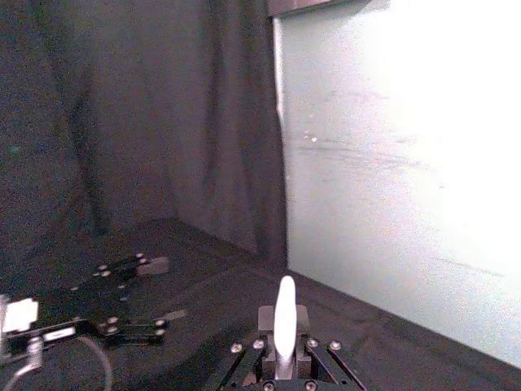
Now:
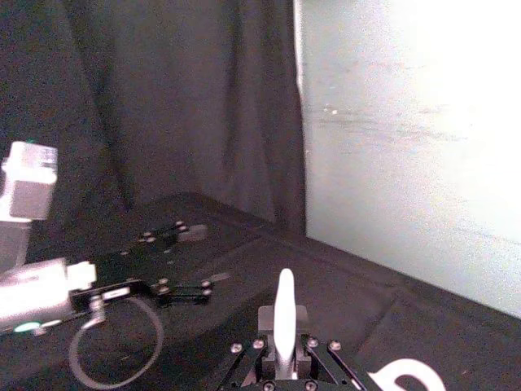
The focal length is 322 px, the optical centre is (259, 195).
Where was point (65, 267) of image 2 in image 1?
[5, 306]
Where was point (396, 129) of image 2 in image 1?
[373, 157]
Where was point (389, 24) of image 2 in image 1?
[365, 56]
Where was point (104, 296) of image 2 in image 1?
[46, 338]
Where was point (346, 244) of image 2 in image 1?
[326, 272]
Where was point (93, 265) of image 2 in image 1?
[36, 303]
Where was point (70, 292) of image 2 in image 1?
[5, 333]
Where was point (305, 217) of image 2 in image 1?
[285, 244]
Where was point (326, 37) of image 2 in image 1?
[305, 66]
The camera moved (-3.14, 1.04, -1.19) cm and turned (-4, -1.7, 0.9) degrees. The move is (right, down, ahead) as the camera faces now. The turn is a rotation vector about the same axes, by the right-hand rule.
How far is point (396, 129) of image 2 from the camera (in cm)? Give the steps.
In image 1: (373, 157)
Lens distortion: small
Without the rotation = (373, 157) rotated by (4, 1.7, -0.9) degrees = (384, 132)
Disparity in x = 384 - 396 = -12 px
Pixels from centre = 384 - 259 = 125 px
Depth = (focal length * move right - pixels from centre * move ahead) / disparity = (322 * (-3.14) - 125 * (-1.19)) / (-12) = (-1011.08 - (-148.75)) / (-12) = -862.33 / (-12) = 71.9 cm
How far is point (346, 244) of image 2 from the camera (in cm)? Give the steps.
In image 1: (326, 272)
Lens distortion: small
Without the rotation = (326, 272) rotated by (4, 1.7, -0.9) degrees = (336, 248)
Disparity in x = 336 - 346 = -10 px
Pixels from centre = 336 - 259 = 77 px
Depth = (focal length * move right - pixels from centre * move ahead) / disparity = (322 * (-3.14) - 77 * (-1.19)) / (-10) = (-1011.08 - (-91.63)) / (-10) = -919.45 / (-10) = 91.9 cm
